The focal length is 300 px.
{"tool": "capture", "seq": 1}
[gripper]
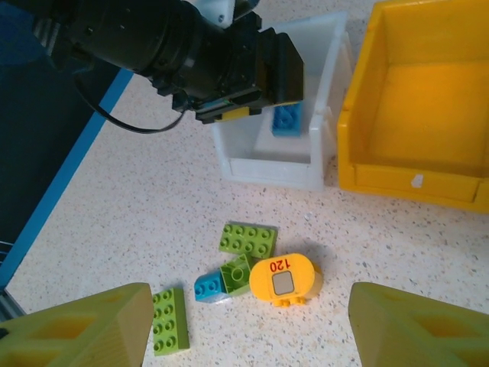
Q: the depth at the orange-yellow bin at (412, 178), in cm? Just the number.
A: 24.3
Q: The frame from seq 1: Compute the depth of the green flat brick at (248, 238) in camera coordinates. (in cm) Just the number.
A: 32.7
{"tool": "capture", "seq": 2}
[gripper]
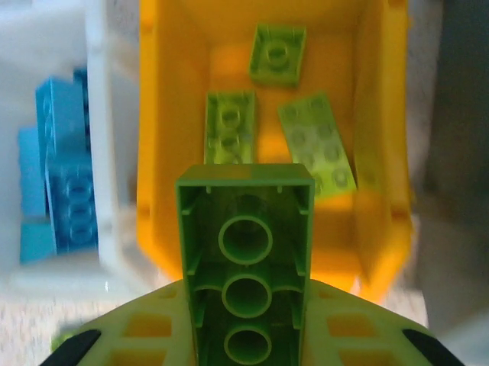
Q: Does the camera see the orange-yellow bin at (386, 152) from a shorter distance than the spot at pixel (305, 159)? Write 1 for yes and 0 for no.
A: 1
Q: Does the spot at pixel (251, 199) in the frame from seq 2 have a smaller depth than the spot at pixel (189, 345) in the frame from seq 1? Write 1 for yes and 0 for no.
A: 1
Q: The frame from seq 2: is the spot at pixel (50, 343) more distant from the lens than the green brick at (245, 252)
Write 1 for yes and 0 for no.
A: 1
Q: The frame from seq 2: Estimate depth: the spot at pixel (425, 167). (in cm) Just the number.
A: 18.6
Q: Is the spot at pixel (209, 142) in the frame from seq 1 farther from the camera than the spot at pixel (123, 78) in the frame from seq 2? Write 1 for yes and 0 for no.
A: 1
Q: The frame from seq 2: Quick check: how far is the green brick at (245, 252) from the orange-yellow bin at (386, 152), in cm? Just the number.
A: 8.4
